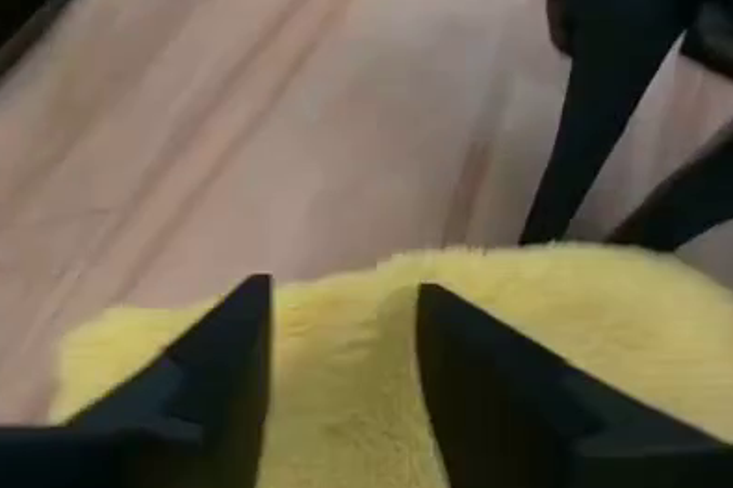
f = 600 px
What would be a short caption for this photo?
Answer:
Gripper over fluffy yellow fabric
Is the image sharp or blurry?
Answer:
Rather blurry and soft
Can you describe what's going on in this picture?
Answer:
Two dark gripper fingers reach in from the bottom of the view over a fluffy yellow piece of fabric. The fabric lies in front of a pale, wood-like surface with streaks running across it. Dark, leg-like shapes stand at the upper right.
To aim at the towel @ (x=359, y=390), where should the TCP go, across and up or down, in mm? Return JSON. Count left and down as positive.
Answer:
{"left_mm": -4, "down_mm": 22}
